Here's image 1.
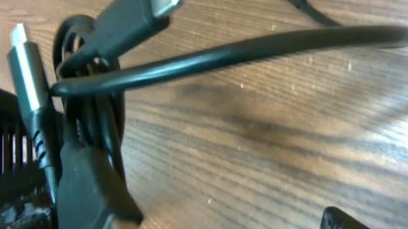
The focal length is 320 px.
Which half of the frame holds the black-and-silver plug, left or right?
left

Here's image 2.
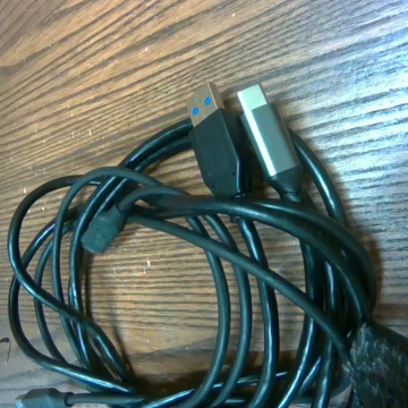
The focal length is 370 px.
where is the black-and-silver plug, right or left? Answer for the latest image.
right

